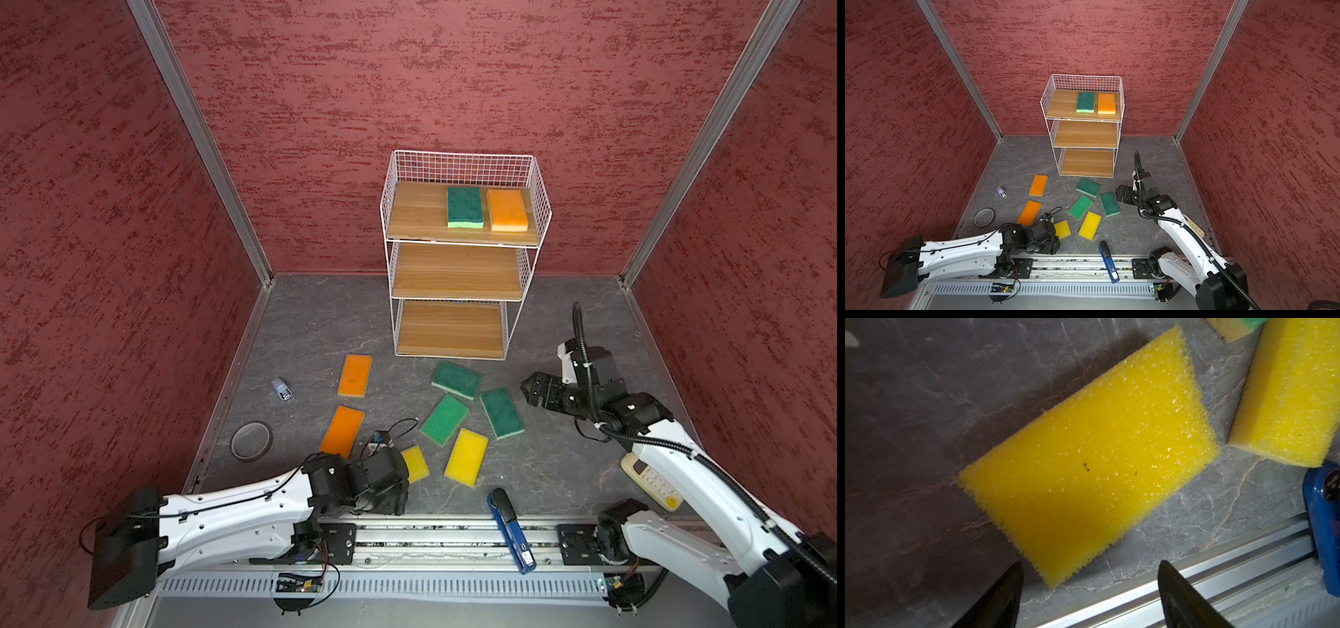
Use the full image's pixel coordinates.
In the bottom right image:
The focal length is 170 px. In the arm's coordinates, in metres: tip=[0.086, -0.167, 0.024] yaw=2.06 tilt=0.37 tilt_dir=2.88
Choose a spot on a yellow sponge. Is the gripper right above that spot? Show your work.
Yellow sponge: at (1086, 468)
Going straight down, the gripper lands at: (1081, 550)
Gap right in the image ~ -0.002 m
Gap up in the image ~ 0.054 m
Image right, in the arm's axes = (cos(yaw), sin(yaw)) = (cos(2.06), sin(2.06)) = (-0.470, 0.883)
Image up, in the arm's axes = (-sin(yaw), cos(yaw)) = (-0.883, -0.470)
Move = gap right * image right + gap up * image up = -0.002 * (-0.470, 0.883) + 0.054 * (-0.883, -0.470) = (-0.047, -0.027) m
New position = tip + move = (0.086, -0.167) + (-0.047, -0.027) = (0.039, -0.194) m
Distance to move = sqrt((-0.047)**2 + (-0.027)**2) = 0.054 m
Lined up (within 0.02 m)? 0.054 >= 0.02, so no
